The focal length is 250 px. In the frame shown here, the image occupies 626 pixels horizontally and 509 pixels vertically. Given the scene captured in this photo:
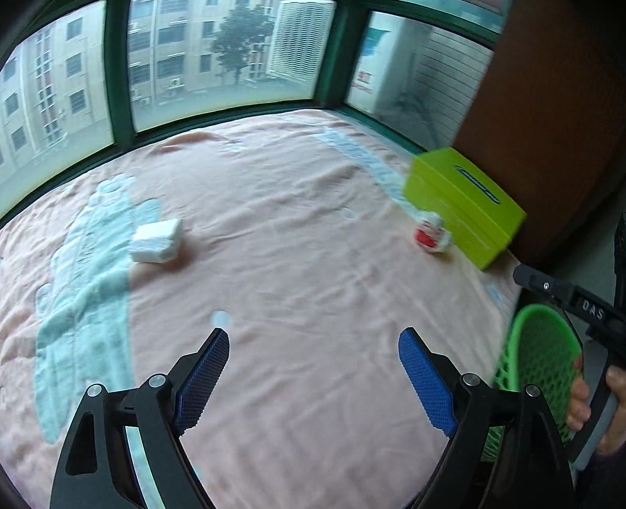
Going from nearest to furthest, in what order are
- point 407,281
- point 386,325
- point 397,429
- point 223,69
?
point 397,429 → point 386,325 → point 407,281 → point 223,69

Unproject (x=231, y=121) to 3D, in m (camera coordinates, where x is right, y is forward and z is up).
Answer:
(-0.203, 0.528, 0.335)

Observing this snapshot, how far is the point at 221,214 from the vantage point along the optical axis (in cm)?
31.7

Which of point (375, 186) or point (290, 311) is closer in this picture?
point (290, 311)

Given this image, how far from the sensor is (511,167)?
1.112ft

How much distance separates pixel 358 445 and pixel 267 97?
2.599ft

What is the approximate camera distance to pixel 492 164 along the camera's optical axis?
37.0cm

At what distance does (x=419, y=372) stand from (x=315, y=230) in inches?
10.08

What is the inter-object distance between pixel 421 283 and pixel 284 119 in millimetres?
528

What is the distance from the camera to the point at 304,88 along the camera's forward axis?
0.66m

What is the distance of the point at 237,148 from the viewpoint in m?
0.44

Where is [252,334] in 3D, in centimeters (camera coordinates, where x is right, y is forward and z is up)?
(-5.9, 22.4, -7.7)

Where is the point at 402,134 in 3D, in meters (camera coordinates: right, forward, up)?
(0.267, 0.640, 0.364)

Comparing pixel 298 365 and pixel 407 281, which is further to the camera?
pixel 407 281

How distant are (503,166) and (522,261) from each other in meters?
0.21

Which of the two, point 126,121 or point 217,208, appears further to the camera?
point 126,121

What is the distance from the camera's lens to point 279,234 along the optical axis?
311mm

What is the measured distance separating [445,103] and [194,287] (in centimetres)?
124.1

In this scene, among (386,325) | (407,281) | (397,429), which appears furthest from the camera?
(407,281)

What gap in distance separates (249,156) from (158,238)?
0.26m

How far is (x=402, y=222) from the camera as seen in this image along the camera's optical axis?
37.5 centimetres

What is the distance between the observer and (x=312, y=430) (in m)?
0.17

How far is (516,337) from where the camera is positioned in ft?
0.72
